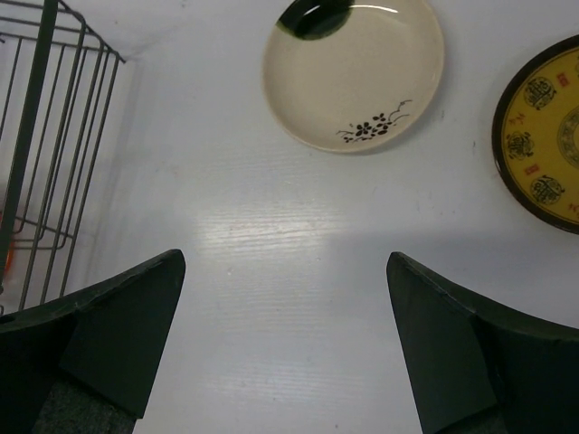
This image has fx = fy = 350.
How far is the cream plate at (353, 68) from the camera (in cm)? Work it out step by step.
Actual span ≈ 15.3 cm
Opposite edges: (262, 76), (441, 76)
Apparent span = 441 - 262 = 179 px
Distance = focal length · actual span / apparent span = 350 · 15.3 / 179 = 29.9 cm
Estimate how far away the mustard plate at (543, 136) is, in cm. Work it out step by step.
Actual span ≈ 11.9 cm
Opposite edges: (535, 57), (535, 215)
Apparent span = 215 - 57 = 158 px
Distance = focal length · actual span / apparent span = 350 · 11.9 / 158 = 26.4 cm
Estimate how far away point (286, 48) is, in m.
0.318
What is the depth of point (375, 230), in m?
0.302
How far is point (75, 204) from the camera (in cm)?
37.6
